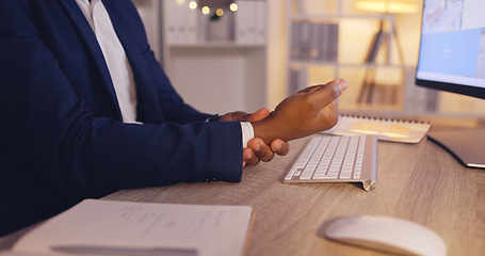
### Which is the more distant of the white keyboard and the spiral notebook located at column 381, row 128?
spiral notebook

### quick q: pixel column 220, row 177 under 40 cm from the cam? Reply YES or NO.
NO

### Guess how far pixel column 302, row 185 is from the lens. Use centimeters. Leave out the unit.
86.2

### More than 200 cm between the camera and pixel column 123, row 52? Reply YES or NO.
NO

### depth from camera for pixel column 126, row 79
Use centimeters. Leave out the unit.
115.6

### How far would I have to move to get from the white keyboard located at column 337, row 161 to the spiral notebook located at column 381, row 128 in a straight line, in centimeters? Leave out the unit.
31.6

